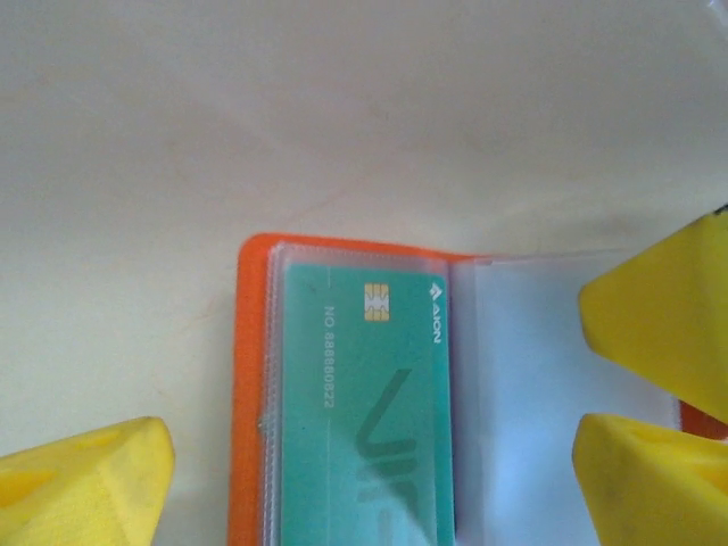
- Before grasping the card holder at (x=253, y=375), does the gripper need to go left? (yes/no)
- Yes
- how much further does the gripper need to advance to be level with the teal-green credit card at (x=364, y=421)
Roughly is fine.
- 24mm
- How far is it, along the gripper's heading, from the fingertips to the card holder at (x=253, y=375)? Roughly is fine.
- 24mm
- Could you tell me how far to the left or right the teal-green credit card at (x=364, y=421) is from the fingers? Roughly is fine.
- Left: 2mm
